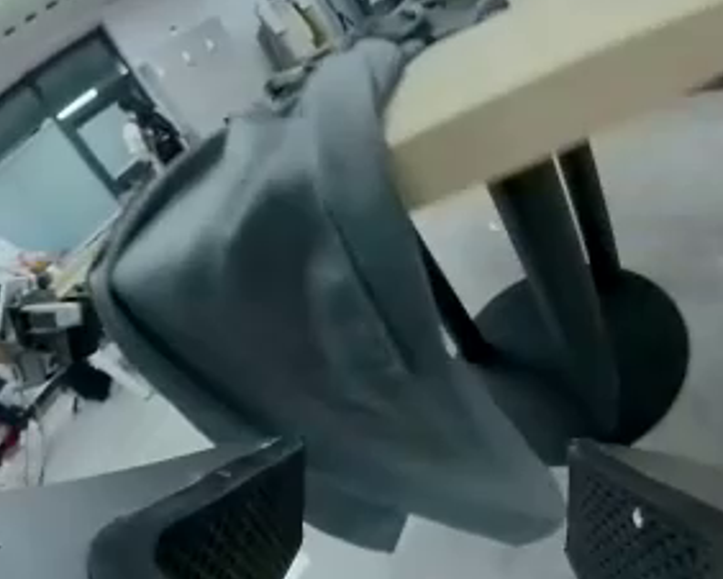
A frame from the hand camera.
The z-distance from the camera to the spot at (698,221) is 0.75 m.
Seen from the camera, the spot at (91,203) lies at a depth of 3.74 m.
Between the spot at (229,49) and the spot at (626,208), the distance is 4.04 m.
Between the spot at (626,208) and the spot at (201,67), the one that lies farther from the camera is the spot at (201,67).
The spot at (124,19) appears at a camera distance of 3.30 m.
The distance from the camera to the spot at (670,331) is 0.62 m.
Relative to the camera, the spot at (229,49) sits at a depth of 3.53 m.
